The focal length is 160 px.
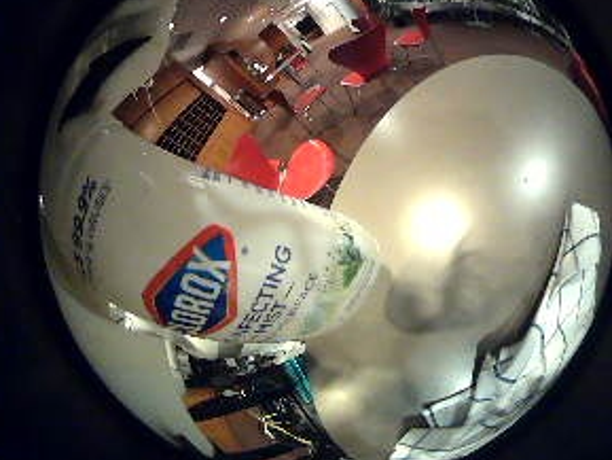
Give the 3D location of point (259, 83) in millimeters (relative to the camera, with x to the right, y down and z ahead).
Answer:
(-1623, -4283, 3499)

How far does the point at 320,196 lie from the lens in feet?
4.766

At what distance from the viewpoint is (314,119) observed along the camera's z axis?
1909 mm

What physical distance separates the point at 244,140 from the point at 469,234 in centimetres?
113.6

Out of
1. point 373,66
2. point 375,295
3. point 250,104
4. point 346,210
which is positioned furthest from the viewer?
point 250,104

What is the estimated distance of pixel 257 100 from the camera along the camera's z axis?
343.7 centimetres

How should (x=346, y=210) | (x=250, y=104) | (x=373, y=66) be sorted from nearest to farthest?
(x=346, y=210) → (x=373, y=66) → (x=250, y=104)

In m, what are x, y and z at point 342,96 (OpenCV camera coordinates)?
(0.455, -1.843, 1.686)

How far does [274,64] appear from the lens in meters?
3.369

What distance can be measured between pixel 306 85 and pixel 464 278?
4180 mm

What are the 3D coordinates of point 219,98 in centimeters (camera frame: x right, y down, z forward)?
(-230.9, -304.7, 283.2)

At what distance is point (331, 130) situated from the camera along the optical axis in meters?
1.593

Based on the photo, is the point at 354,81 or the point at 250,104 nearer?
the point at 354,81

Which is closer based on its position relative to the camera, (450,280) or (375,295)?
(450,280)

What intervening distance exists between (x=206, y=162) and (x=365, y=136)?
2974 mm

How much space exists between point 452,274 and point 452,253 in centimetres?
2.4

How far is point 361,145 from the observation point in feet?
4.115

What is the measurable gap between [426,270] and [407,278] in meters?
0.024

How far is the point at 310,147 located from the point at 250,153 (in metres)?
0.392

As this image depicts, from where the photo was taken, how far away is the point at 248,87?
3.441 metres

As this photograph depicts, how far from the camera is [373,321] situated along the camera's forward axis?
172mm

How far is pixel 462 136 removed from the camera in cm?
13.1

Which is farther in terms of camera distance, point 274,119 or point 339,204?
point 274,119
